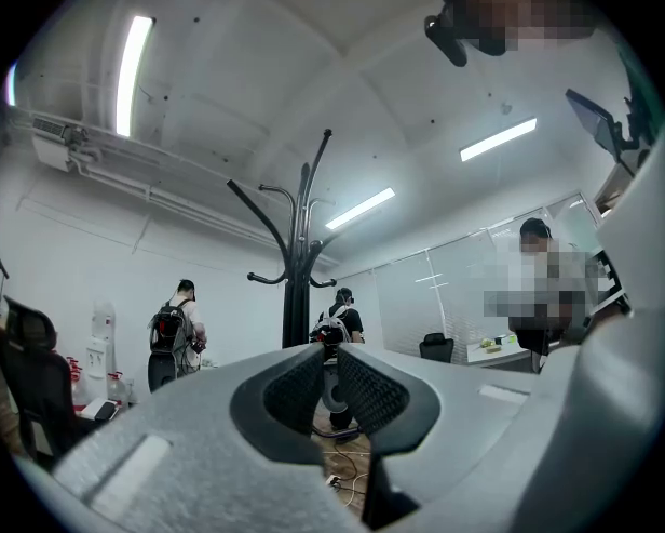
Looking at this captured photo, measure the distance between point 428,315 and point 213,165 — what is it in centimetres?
457.2

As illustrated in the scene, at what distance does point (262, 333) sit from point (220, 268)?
1.34 meters

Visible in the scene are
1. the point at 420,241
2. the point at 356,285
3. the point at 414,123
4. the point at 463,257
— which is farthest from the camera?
the point at 356,285

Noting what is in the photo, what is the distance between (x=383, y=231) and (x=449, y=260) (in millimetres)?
1486

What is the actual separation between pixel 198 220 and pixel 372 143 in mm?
3015

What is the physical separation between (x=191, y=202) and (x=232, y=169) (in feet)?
3.56

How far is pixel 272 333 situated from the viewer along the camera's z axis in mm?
2762

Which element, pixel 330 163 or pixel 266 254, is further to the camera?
pixel 266 254

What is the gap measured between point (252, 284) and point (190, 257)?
3.742 feet

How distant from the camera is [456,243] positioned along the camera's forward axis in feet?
7.84

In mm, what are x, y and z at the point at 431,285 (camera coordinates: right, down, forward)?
(1679, 336, 2523)

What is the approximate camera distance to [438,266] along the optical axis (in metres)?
2.52

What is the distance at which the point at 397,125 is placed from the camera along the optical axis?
75.13 inches

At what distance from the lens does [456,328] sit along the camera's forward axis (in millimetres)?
2091

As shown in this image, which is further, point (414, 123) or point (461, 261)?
point (461, 261)

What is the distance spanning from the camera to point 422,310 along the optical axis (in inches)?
99.05

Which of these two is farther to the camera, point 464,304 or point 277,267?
point 277,267

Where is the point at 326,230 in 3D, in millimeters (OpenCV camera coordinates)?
(-140, -844, 3780)

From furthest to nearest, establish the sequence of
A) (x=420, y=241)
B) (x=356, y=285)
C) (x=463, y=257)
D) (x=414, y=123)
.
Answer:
(x=356, y=285), (x=420, y=241), (x=463, y=257), (x=414, y=123)

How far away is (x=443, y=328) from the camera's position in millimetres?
2218

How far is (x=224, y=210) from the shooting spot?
246.2 centimetres

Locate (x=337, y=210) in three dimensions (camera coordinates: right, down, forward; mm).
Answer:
(114, -1303, 3645)

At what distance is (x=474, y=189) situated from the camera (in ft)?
7.51
